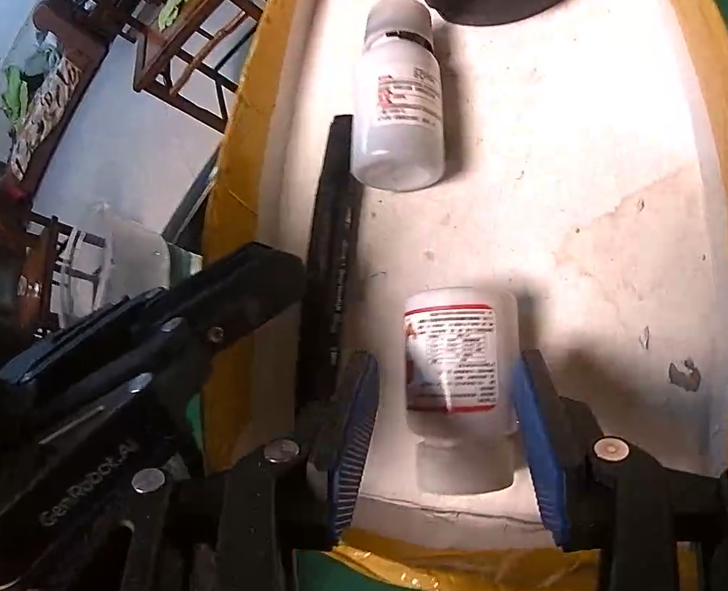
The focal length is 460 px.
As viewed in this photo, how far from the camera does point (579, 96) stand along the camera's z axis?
0.14 meters

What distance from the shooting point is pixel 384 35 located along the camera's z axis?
0.549ft

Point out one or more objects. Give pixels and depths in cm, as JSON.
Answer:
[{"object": "small white bottle", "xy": [453, 359], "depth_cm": 11.2}]

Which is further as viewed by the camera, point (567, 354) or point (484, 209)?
point (484, 209)

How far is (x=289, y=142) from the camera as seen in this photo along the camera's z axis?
0.731ft

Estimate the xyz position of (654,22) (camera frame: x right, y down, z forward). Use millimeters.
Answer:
(108, -103, 124)

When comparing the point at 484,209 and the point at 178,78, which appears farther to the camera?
the point at 178,78

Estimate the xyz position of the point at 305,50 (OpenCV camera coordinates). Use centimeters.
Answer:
(-3.8, -13.5, 23.0)

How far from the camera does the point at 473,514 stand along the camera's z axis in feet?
0.48

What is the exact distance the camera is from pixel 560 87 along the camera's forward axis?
0.486ft

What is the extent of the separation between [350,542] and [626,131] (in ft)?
0.55

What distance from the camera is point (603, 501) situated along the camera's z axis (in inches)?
2.56

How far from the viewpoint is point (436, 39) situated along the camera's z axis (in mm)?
185

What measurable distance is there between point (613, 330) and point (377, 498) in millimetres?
108

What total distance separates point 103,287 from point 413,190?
0.15 metres

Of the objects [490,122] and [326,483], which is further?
[490,122]

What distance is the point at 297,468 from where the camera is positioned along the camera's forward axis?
8.2cm

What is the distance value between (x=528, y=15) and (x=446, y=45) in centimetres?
4.0
